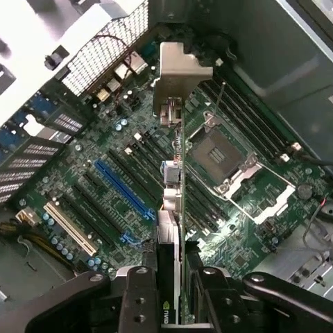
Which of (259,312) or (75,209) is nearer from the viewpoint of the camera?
(259,312)

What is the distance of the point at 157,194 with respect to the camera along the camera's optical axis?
349 mm

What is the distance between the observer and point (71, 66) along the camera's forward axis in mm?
239

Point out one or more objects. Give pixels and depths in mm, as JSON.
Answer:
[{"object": "gpu", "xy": [173, 209], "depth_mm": 155}, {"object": "single open CPU socket", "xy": [224, 156], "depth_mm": 355}]

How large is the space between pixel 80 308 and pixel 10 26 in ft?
1.286

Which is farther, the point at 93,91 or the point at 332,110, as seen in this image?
the point at 93,91

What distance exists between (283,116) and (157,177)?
0.581 ft

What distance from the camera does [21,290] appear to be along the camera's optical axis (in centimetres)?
24.7

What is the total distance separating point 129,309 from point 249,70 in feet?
1.055

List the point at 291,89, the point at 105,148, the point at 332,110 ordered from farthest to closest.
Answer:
the point at 105,148 → the point at 291,89 → the point at 332,110

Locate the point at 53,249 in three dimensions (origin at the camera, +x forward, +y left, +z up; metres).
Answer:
(0.333, 0.142, -0.104)

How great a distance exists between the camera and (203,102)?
354 millimetres

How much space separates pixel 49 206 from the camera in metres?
0.329

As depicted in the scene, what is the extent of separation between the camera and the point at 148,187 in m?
0.348

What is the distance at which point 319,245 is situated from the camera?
1.238 feet

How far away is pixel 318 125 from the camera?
306 millimetres

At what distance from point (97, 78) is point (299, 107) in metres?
0.228

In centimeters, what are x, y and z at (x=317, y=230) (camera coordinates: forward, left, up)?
(38.0, -20.6, -8.7)
